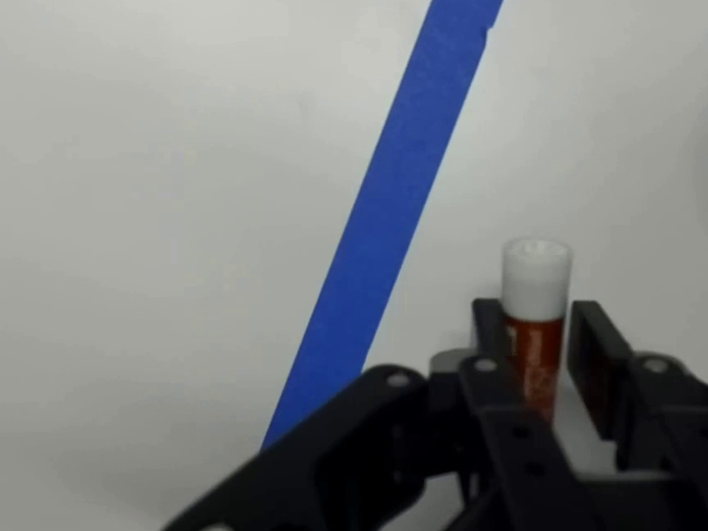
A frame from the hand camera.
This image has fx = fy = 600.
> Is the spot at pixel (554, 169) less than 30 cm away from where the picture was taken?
Yes
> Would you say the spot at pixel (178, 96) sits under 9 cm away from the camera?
No
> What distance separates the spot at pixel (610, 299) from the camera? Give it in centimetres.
It's about 19.7 cm away.
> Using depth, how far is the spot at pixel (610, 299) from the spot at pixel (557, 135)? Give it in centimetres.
5.9 cm or so.
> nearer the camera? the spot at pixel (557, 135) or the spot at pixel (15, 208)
Pretty sure it's the spot at pixel (557, 135).
